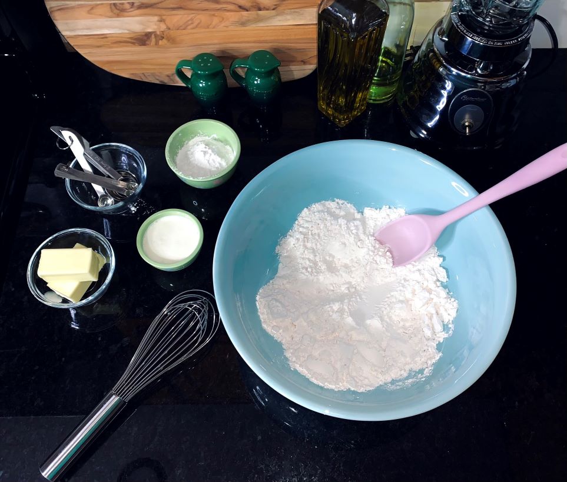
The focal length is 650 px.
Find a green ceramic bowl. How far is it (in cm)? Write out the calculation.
Pixel: (205, 130)
Edge pixels: (167, 139), (238, 159)
Size in the image = sqrt((238 - 167)^2 + (159 - 139)^2) = 74 px
True size: about 7.9 cm
Depth = focal length * true size / size in the image = 650 * 7.9 / 74 = 69.4 cm
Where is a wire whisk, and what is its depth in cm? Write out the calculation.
Pixel: (170, 341)
Edge pixels: (119, 396), (209, 295)
Size in the image = sqrt((209 - 119)^2 + (396 - 295)^2) = 135 px
True size: about 13.4 cm
Depth = focal length * true size / size in the image = 650 * 13.4 / 135 = 64.5 cm
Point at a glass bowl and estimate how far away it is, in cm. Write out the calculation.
Pixel: (70, 243)
Edge pixels: (30, 289), (110, 245)
Size in the image = sqrt((110 - 30)^2 + (289 - 245)^2) = 91 px
True size: about 9.3 cm
Depth = focal length * true size / size in the image = 650 * 9.3 / 91 = 66.4 cm
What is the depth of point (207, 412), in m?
0.619
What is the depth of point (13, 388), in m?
0.629
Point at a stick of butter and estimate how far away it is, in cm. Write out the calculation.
Pixel: (68, 265)
Edge pixels: (39, 265), (99, 265)
Size in the image = 99 - 39 = 60 px
True size: about 5.8 cm
Depth = focal length * true size / size in the image = 650 * 5.8 / 60 = 62.8 cm
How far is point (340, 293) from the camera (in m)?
0.643
